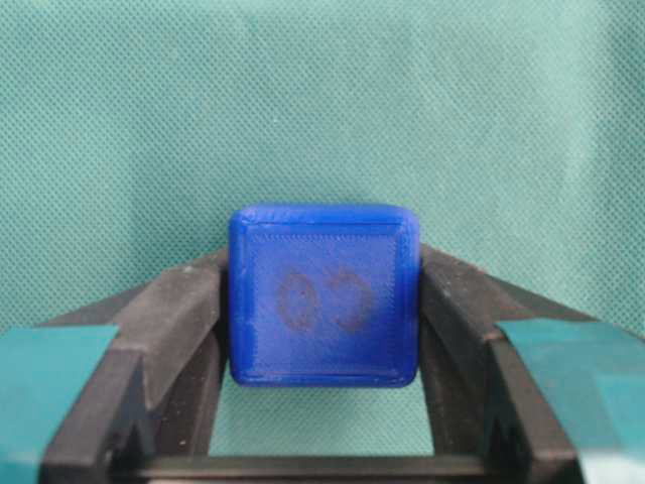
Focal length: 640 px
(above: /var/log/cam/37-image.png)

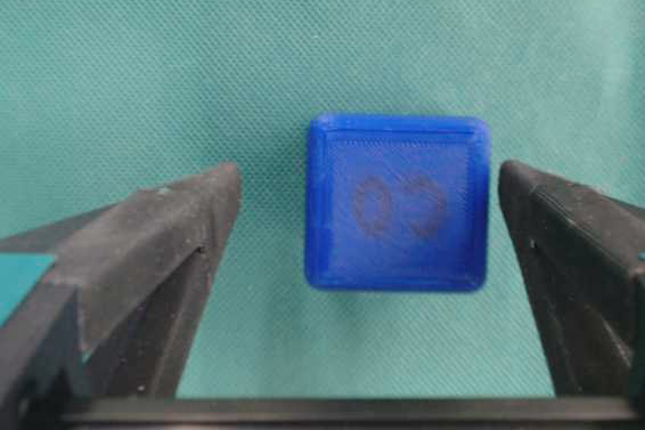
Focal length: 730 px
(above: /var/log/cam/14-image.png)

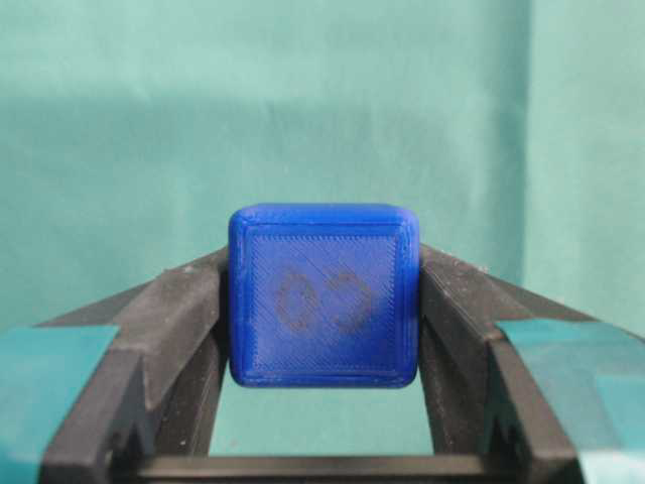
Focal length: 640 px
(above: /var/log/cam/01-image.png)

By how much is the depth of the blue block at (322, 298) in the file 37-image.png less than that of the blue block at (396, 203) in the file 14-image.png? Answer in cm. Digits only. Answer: 2.6
